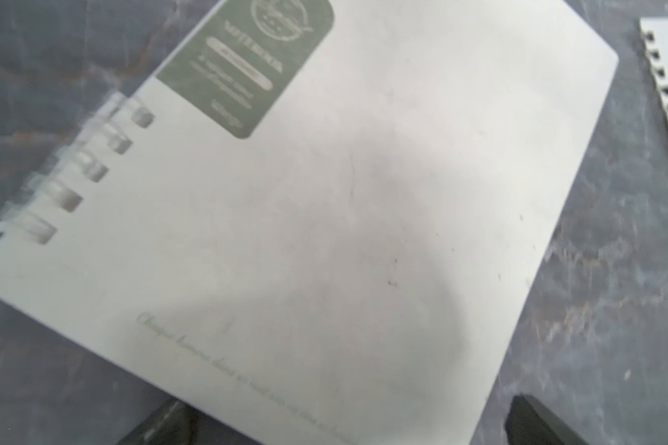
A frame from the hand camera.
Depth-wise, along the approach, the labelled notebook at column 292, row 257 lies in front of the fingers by 35 mm.
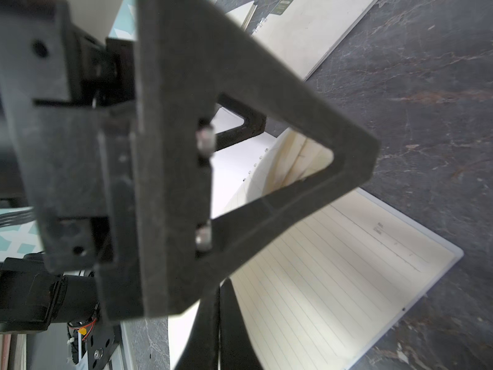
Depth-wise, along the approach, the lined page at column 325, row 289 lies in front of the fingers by 43 mm.
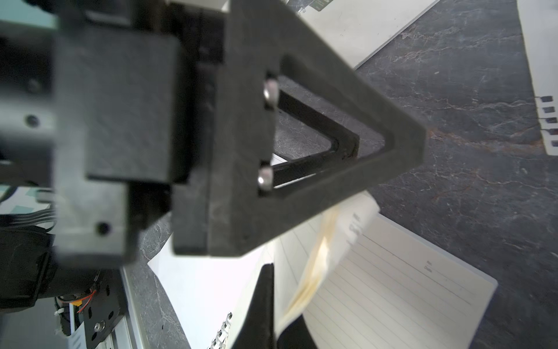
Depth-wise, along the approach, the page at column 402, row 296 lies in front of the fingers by 37 mm.
